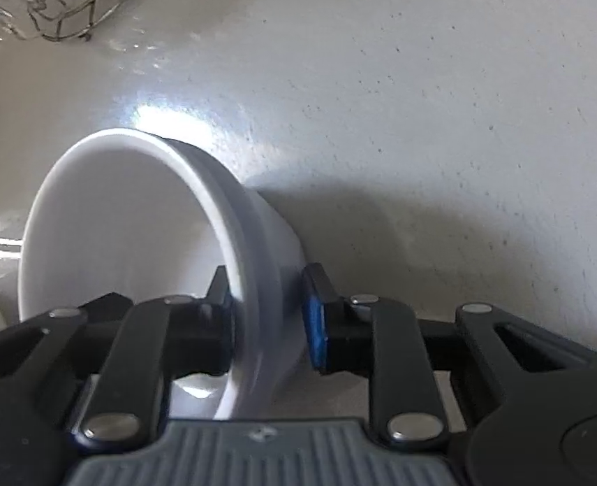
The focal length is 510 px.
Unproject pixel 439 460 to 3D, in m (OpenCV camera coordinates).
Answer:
(0.017, 0.026, 0.056)

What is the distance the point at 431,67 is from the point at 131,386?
0.149m

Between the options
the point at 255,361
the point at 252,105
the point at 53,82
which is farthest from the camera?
the point at 53,82

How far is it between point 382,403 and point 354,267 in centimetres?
12.0

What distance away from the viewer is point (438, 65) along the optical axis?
0.169 m

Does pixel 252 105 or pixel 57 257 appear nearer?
pixel 57 257

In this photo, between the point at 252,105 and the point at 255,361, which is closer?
the point at 255,361

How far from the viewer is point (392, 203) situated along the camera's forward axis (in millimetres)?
179

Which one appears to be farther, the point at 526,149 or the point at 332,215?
the point at 332,215

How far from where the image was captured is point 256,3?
8.20 inches

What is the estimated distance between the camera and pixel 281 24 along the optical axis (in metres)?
0.202

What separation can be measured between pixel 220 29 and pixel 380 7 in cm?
7.9

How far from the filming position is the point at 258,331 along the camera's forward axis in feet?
0.391

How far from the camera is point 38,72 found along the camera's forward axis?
0.297 metres

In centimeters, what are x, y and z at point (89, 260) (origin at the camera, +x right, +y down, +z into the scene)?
(-7.7, 0.8, 18.2)

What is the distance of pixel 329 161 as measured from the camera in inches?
7.52

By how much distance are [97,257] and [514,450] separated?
16.4 centimetres

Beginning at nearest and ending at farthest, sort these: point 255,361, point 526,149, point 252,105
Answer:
point 255,361 → point 526,149 → point 252,105

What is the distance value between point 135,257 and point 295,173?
0.069 metres

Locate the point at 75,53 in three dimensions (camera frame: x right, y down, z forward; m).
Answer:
(-0.135, -0.111, 0.275)

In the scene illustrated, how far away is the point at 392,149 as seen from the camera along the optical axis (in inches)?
7.04

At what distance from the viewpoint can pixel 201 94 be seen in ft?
0.732

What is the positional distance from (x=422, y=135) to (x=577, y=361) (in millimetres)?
115
